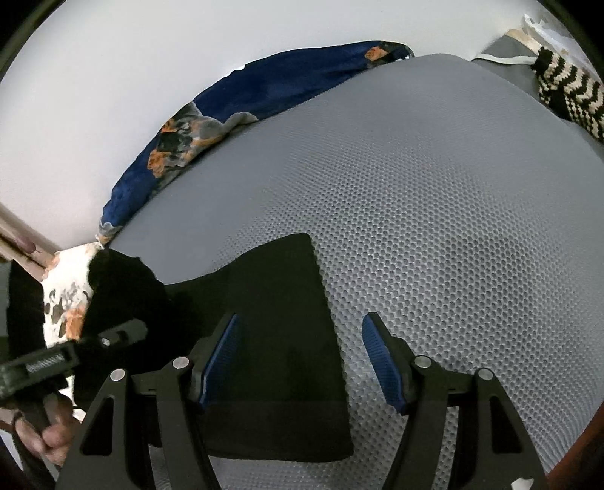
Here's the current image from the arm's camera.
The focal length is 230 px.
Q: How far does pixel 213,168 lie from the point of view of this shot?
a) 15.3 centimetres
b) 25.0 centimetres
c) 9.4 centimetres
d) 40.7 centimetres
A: d
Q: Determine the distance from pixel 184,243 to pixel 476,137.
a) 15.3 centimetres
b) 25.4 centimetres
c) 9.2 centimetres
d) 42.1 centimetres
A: d
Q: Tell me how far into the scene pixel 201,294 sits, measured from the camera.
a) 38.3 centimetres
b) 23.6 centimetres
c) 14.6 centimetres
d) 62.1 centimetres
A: b
